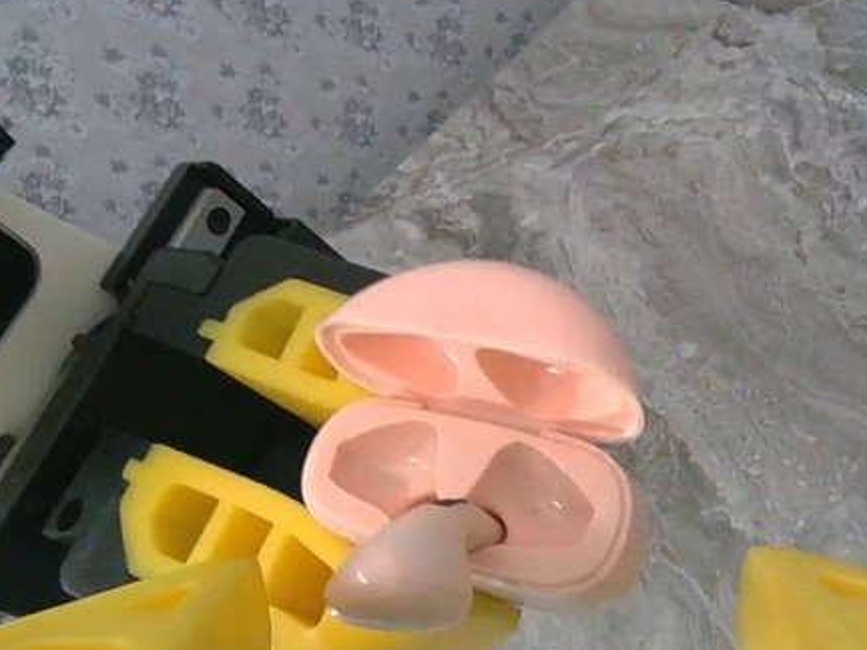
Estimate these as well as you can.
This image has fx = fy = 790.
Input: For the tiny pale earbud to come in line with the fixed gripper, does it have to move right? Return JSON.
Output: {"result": true}
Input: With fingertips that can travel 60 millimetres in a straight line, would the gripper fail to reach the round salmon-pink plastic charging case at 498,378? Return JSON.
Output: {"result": false}
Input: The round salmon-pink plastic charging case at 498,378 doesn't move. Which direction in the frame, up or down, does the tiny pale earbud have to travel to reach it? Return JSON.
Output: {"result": "up"}
